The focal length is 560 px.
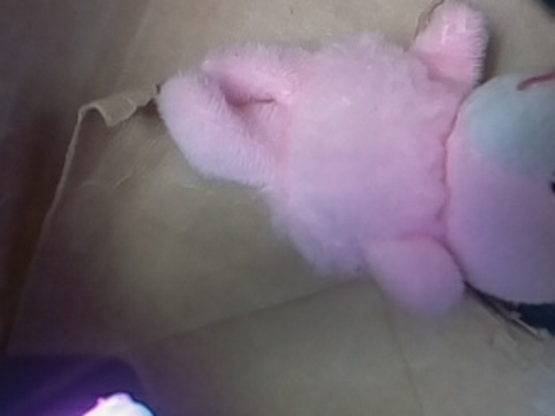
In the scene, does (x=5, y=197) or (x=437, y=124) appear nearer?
(x=437, y=124)

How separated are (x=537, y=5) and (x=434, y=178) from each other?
0.165ft

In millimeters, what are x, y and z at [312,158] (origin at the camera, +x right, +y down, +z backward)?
(5, -8, -91)

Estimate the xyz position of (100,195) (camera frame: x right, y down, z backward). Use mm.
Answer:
(-42, -3, -136)

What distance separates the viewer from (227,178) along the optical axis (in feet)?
0.311

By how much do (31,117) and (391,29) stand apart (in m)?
0.084

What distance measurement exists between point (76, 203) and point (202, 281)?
35 mm

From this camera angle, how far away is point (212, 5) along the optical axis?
4.94 inches

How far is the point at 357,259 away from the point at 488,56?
0.174 ft

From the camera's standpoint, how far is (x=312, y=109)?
9.1 centimetres

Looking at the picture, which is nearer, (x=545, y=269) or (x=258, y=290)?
(x=545, y=269)

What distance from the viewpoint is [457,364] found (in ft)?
0.389

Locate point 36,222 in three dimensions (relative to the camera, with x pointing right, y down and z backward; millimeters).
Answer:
(-58, 3, -140)

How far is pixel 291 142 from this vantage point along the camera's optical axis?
0.092 metres

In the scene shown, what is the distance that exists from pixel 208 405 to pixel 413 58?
3.71 inches

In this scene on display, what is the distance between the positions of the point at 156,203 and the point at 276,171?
0.049 meters

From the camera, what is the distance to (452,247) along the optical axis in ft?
0.290

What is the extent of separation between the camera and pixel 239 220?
128 millimetres

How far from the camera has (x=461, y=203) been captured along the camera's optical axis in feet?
0.279

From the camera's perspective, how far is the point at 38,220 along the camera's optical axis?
0.140m

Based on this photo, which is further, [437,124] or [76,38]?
[76,38]
